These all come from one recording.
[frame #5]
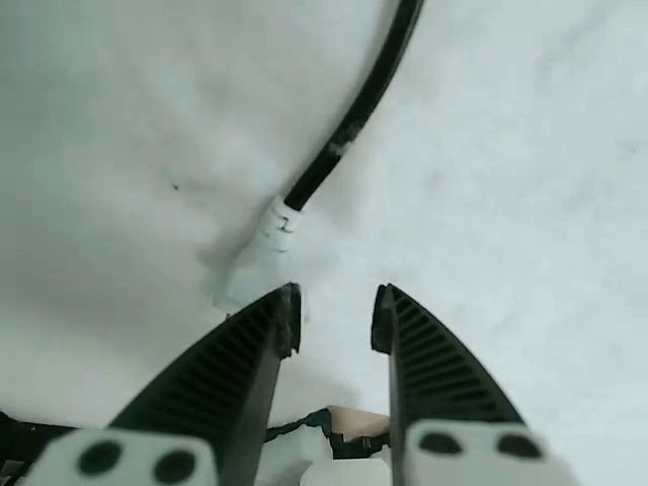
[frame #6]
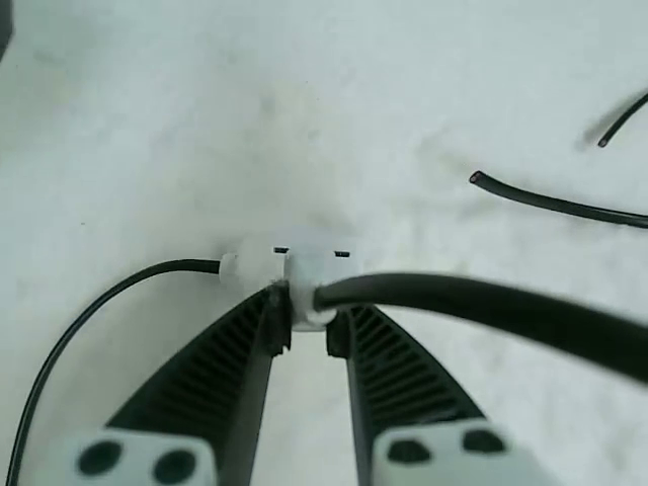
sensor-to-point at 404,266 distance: 7.7 inches
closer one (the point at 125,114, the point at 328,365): The point at 328,365
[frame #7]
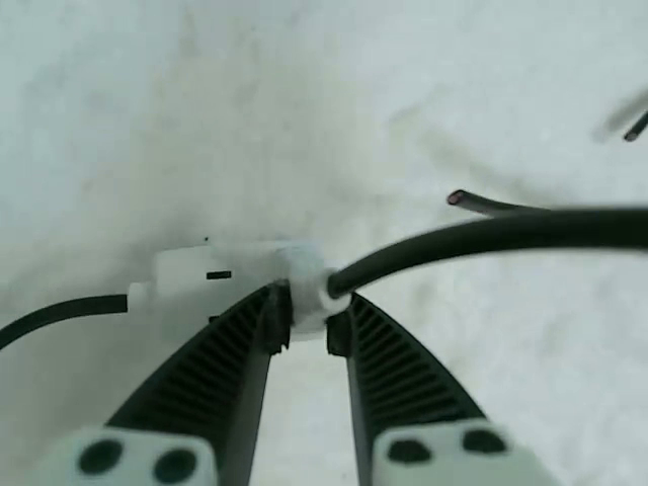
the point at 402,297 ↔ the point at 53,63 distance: 5.3 inches
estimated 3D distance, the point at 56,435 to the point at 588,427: 6.8 inches
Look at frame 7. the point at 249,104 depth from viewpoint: 5.8 inches
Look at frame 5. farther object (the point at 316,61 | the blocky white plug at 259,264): The blocky white plug at 259,264
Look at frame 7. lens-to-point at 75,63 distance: 5.8 inches
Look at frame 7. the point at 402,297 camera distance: 5.8 inches
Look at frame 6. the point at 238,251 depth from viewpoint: 7.9 inches
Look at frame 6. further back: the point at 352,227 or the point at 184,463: The point at 352,227
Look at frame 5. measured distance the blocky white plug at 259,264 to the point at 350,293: 1.3 inches
